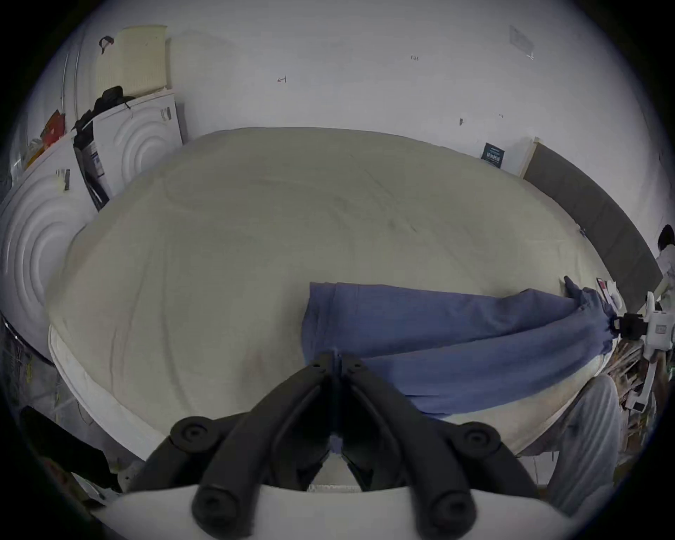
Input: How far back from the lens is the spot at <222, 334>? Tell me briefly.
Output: Maybe 15.9 centimetres.
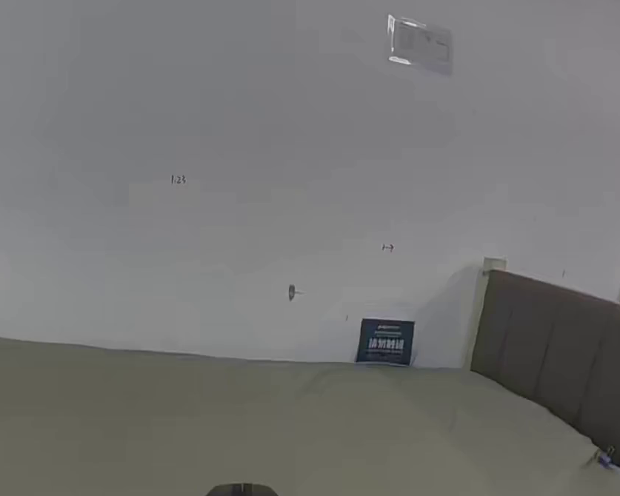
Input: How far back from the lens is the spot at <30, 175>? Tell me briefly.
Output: Maybe 97.1 centimetres.
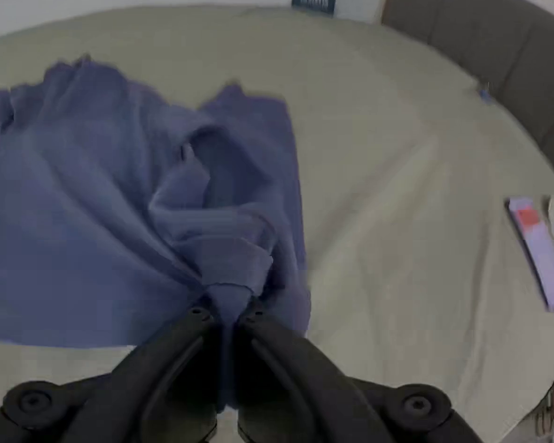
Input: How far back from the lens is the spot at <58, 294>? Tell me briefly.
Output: Maybe 13.4 centimetres.
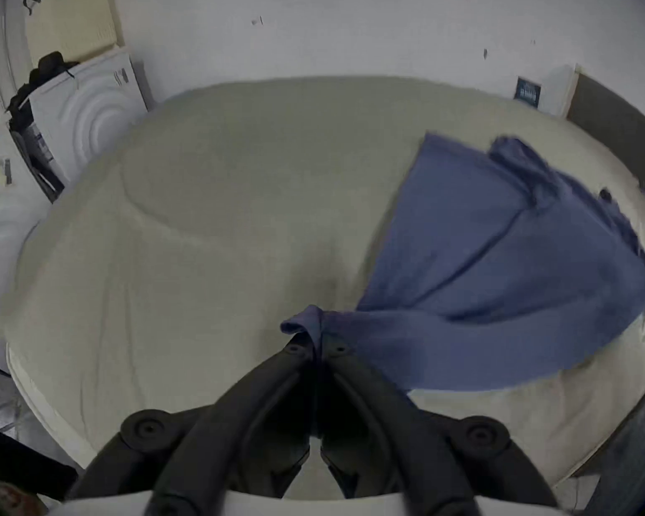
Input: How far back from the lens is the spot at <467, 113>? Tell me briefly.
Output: Maybe 46.3 centimetres.
